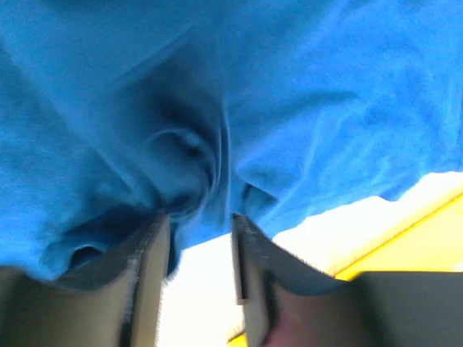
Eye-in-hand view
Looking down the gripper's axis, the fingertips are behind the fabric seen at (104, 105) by 2.4 centimeters.
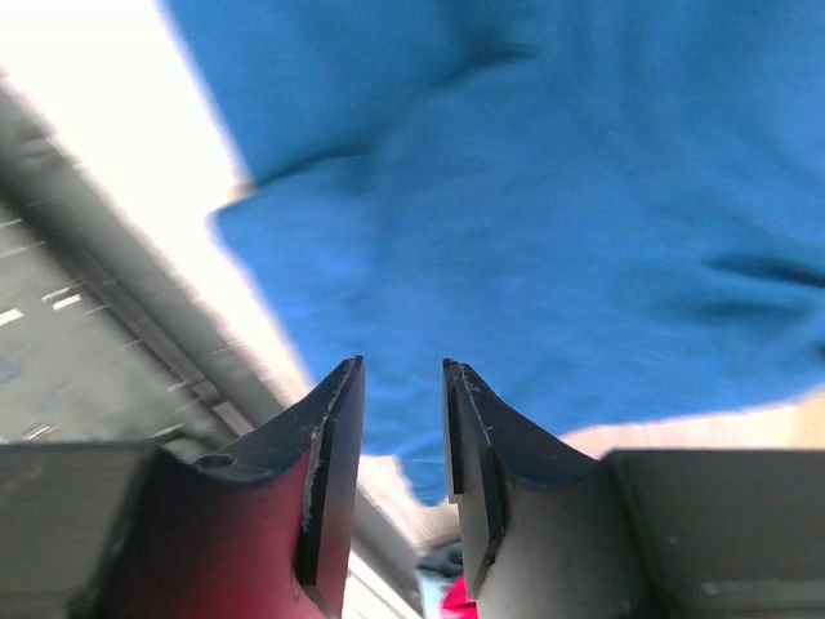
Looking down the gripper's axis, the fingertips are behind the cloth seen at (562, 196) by 6.5 centimeters.
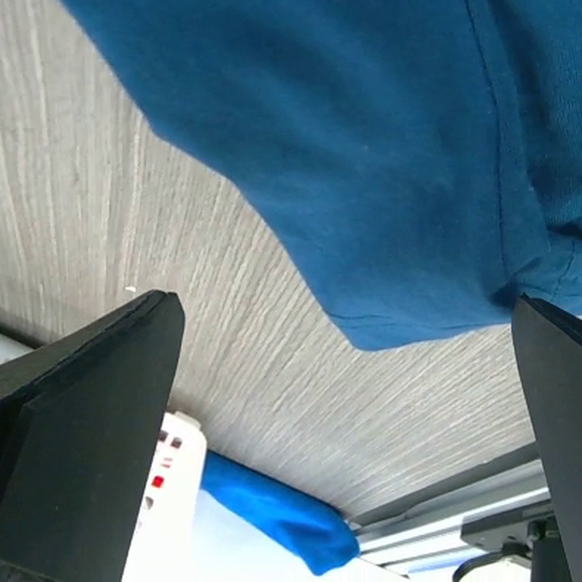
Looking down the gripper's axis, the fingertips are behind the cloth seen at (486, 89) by 3.3 centimeters.
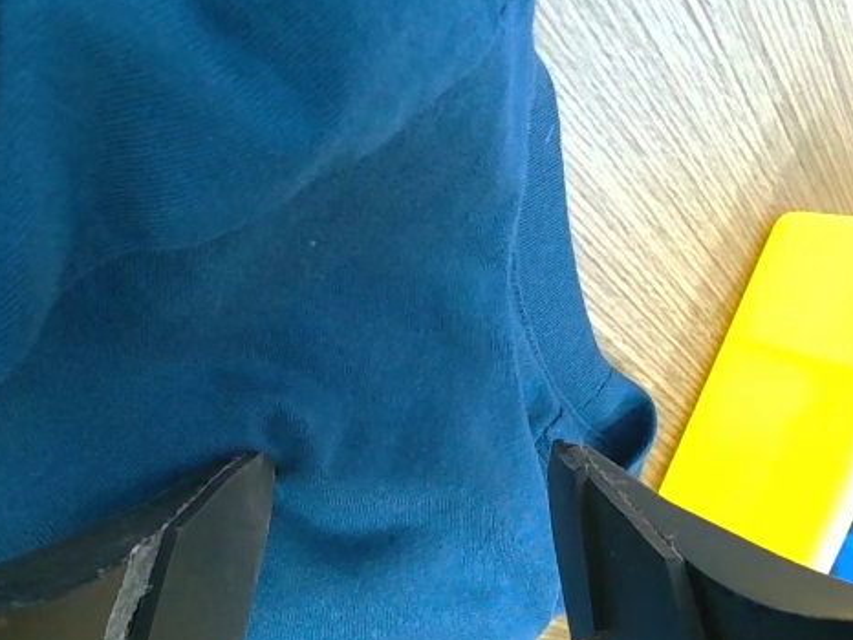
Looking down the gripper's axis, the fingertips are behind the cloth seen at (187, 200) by 1.2 centimeters.
